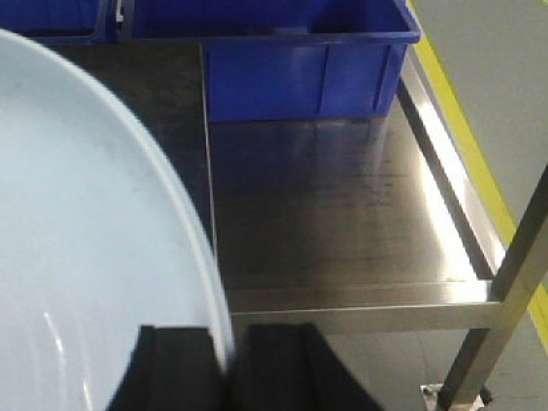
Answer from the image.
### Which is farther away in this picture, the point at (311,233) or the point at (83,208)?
the point at (311,233)

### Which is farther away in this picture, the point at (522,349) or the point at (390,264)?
the point at (522,349)

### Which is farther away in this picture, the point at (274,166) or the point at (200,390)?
the point at (274,166)

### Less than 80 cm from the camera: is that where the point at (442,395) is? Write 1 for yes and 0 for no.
0

